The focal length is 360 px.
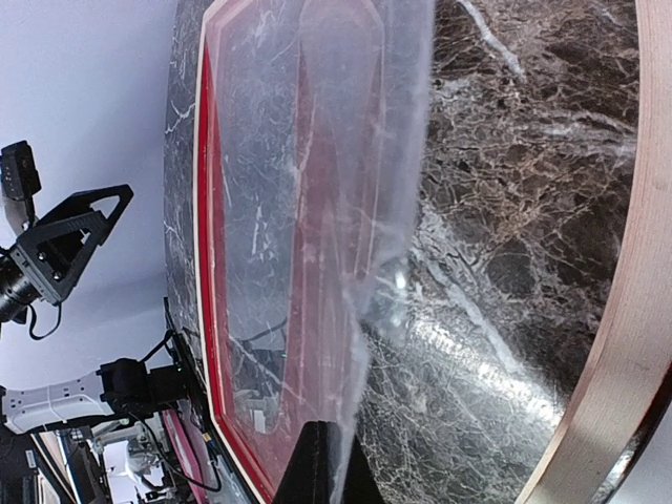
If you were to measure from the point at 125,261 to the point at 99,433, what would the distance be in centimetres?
98.1

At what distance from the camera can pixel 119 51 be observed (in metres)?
0.48

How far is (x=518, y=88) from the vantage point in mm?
85

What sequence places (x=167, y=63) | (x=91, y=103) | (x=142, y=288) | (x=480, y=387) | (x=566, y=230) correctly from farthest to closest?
(x=142, y=288) > (x=167, y=63) > (x=91, y=103) > (x=480, y=387) > (x=566, y=230)

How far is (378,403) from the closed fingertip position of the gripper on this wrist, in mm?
67

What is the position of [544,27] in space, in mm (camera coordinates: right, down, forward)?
(60, -62, 73)

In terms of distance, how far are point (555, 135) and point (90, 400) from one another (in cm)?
60.9

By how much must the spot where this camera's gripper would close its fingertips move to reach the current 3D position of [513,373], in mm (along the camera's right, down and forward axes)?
(58, -15, 3)

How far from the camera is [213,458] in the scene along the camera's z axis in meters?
0.51

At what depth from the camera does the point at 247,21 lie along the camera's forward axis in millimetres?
227

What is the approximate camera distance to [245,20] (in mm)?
231

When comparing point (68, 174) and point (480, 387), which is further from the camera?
point (68, 174)

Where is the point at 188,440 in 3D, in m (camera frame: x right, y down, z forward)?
(-0.338, 0.460, 0.758)

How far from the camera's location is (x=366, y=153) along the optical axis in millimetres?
142

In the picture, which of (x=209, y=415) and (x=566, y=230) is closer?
(x=566, y=230)

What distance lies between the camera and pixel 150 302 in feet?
2.25

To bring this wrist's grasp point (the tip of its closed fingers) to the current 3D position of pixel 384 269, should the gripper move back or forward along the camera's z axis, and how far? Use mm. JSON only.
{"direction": "forward", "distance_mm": 48}

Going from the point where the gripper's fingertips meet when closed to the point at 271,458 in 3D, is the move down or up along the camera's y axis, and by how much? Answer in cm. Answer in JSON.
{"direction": "down", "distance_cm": 13.1}

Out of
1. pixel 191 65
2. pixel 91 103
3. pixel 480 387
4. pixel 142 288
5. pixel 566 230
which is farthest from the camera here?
pixel 142 288

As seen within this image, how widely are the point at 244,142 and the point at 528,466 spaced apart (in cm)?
25.0

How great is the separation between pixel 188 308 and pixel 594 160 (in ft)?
1.68

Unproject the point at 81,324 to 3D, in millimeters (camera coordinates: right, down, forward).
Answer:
(-503, 147, 611)

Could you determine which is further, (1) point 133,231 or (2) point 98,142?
(1) point 133,231

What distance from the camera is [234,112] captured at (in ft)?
0.85

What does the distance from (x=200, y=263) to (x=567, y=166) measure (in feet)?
1.03

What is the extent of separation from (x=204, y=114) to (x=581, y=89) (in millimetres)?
303

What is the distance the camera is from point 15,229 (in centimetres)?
24.6
